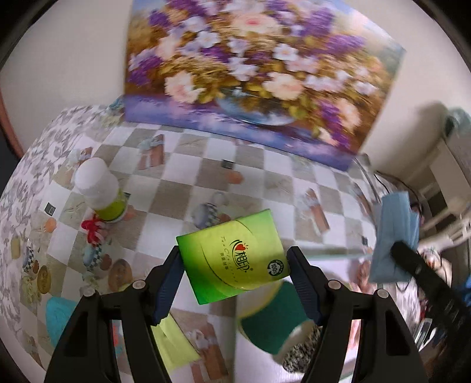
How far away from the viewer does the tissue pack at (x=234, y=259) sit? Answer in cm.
10.6cm
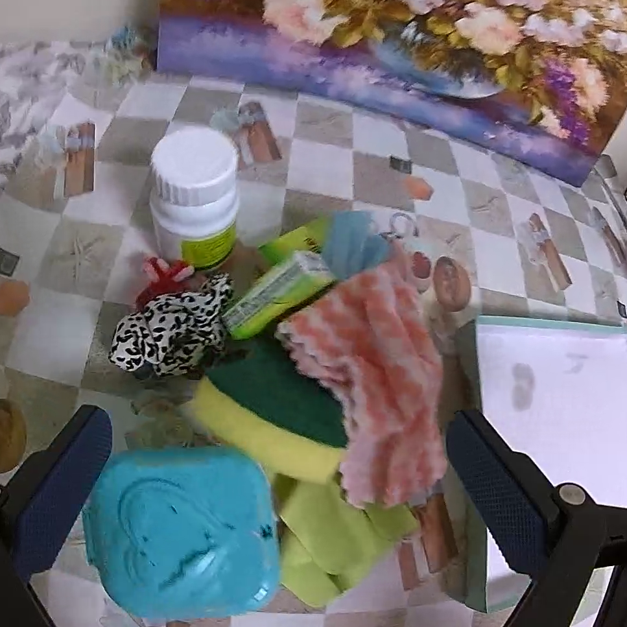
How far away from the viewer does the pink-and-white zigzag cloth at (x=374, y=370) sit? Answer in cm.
21.4cm
